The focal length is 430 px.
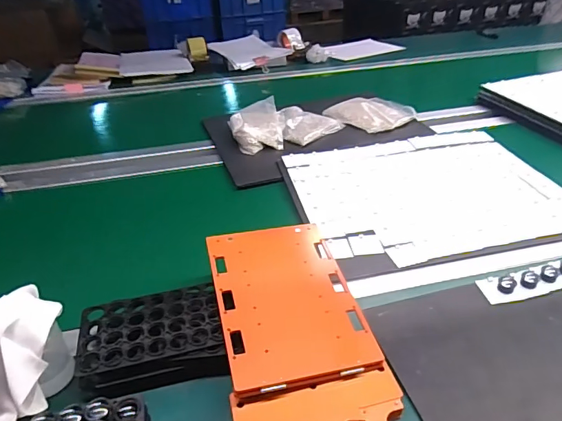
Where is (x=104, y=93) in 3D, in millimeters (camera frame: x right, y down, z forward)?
(-547, -362, 1347)

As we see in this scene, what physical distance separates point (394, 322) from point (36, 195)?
72.0 cm

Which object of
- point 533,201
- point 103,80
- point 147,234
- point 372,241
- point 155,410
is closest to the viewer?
point 155,410

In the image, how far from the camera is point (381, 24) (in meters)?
2.656

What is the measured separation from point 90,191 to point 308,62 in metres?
0.925

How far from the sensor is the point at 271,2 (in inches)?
97.18

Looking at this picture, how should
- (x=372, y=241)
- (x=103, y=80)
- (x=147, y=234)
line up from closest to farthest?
(x=372, y=241)
(x=147, y=234)
(x=103, y=80)

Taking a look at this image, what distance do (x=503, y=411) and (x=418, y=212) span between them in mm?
347

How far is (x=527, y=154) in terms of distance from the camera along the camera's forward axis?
47.23 inches

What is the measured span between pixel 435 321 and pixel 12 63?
160.5cm

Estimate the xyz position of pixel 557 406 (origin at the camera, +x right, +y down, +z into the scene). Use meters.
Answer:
(0.292, 0.208, 0.459)

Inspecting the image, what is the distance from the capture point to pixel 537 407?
462 mm

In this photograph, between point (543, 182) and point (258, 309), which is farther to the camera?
point (543, 182)

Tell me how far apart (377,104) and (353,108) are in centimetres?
6.4

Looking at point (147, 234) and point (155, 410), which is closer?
point (155, 410)

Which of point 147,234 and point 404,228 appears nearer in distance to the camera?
point 404,228

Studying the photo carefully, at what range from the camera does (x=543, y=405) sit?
46.3 cm

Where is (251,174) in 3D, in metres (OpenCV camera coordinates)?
(-0.060, -0.072, 0.868)

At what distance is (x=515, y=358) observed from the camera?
51.2cm

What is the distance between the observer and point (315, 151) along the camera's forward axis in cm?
91.4

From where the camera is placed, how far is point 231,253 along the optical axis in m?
0.574

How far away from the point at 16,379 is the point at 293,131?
2.331 feet

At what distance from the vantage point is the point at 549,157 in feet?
3.824
